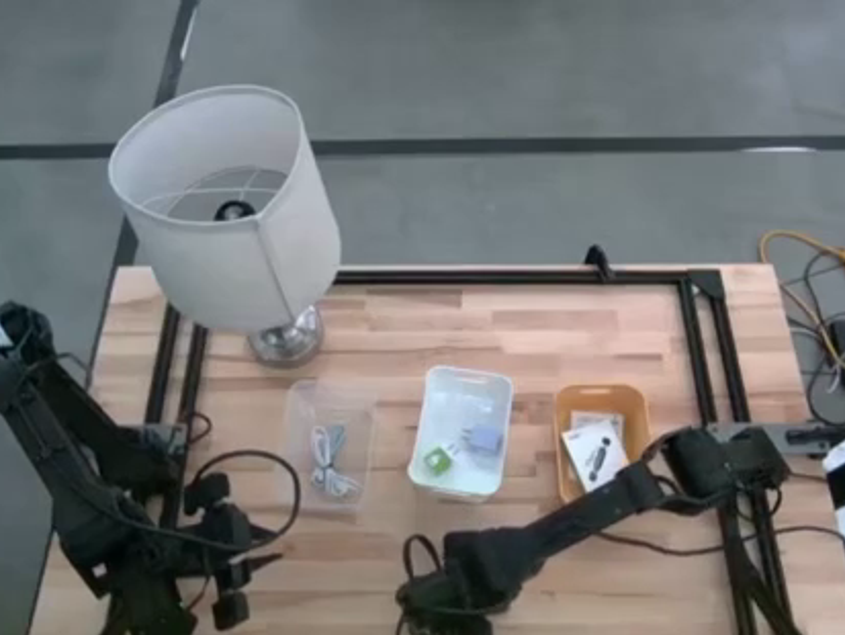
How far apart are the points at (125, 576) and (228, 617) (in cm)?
12.7
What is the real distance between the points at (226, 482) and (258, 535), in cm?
8.1
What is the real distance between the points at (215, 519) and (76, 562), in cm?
14.6
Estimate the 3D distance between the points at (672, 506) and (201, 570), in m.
0.53
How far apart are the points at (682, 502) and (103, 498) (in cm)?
59.1
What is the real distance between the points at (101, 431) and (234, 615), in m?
0.31
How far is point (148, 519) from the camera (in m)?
0.68
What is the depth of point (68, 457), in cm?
65.8
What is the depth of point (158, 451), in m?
0.93
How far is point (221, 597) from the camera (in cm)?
74.9
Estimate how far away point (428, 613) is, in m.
0.75
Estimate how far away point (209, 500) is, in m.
0.74
